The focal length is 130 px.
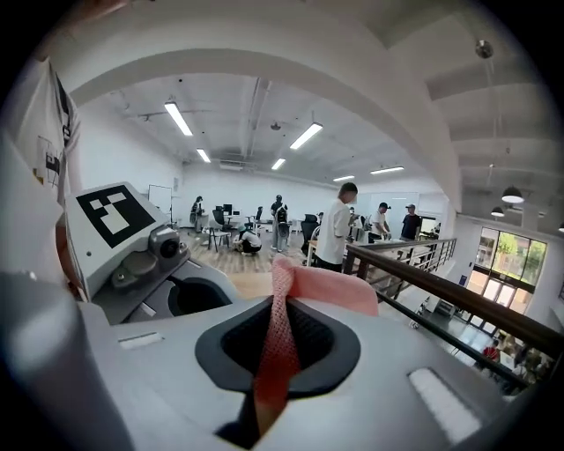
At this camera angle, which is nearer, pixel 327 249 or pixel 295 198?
pixel 327 249

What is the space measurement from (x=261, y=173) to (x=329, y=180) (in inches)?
144.89

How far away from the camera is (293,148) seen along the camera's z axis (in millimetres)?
3229

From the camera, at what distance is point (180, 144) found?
3600 mm

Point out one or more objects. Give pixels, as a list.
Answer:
- cloth [334, 287]

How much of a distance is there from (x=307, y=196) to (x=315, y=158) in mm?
1815

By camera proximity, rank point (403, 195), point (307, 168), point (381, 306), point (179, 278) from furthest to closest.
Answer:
point (307, 168) → point (403, 195) → point (381, 306) → point (179, 278)

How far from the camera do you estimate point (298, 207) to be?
20.389 feet

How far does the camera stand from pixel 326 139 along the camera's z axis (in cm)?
379.4

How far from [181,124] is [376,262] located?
3754 millimetres

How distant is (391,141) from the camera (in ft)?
9.796

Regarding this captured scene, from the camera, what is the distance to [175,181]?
14.980 feet

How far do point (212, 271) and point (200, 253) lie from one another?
12.848 ft

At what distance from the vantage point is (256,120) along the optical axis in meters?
2.894

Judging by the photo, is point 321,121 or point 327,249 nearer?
point 327,249

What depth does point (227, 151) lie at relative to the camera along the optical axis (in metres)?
4.810

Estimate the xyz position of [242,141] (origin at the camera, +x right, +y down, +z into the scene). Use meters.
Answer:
(-1.268, -2.914, 3.875)

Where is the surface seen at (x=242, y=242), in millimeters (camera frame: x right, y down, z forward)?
(-1034, 377, 3521)
